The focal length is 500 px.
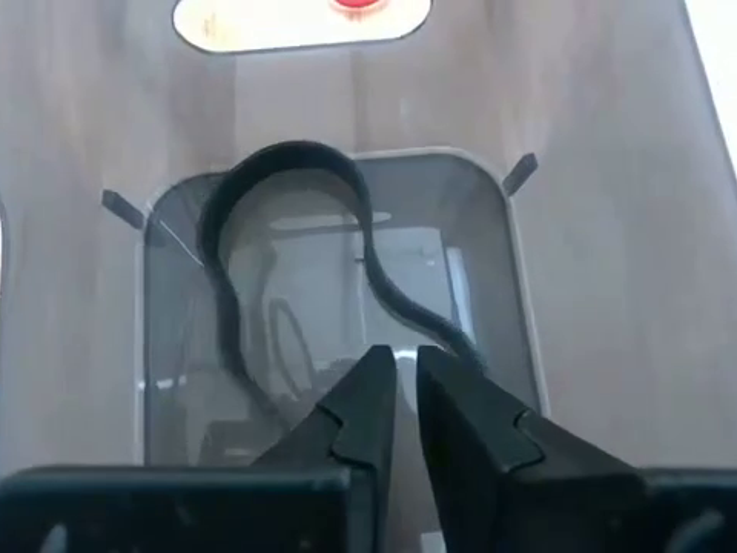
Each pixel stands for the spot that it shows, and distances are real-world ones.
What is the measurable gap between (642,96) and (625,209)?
0.04 metres

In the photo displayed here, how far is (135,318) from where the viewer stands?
0.15m

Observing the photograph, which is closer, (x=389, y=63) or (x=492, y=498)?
(x=492, y=498)

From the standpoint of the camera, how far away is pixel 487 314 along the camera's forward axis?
155 mm

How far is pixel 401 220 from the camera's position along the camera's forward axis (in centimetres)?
16.1

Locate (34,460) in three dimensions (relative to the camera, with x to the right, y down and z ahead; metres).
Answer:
(-0.072, 0.040, 0.104)

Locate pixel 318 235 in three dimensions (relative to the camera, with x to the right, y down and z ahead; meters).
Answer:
(-0.016, -0.013, 0.155)

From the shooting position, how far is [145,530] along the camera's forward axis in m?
0.04

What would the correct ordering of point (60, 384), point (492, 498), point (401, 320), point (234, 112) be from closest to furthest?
1. point (492, 498)
2. point (60, 384)
3. point (401, 320)
4. point (234, 112)

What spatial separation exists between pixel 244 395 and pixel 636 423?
11.8 centimetres

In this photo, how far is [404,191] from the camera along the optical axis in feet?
0.54

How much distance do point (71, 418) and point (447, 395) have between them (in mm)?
95

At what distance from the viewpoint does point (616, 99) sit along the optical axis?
0.586ft

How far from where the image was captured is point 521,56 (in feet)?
0.60

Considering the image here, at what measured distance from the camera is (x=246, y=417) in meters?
0.14

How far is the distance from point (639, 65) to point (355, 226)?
0.12 m

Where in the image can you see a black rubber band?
(220, 254)

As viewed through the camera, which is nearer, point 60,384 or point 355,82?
point 60,384
